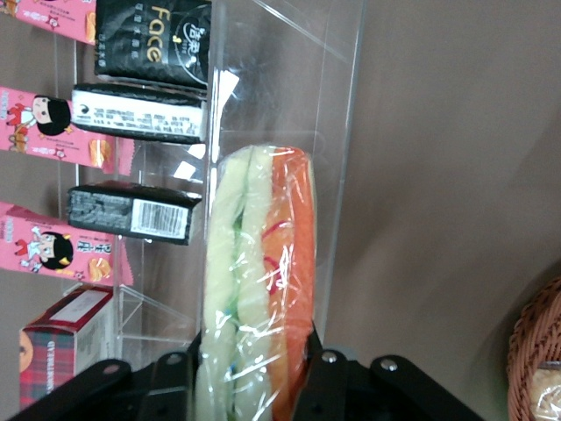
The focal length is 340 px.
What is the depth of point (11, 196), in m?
0.34
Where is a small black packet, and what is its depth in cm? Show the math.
Location: (129, 210)
Edge pixels: (69, 200), (191, 219)
Size in pixels = sqrt((191 - 69)^2 + (219 - 200)^2) = 123 px
Real size: about 7.1 cm
Distance from the camera = focal length * real size / size in pixels = 340 * 7.1 / 123 = 19.6 cm
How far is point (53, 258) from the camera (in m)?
0.28
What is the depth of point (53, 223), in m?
0.28
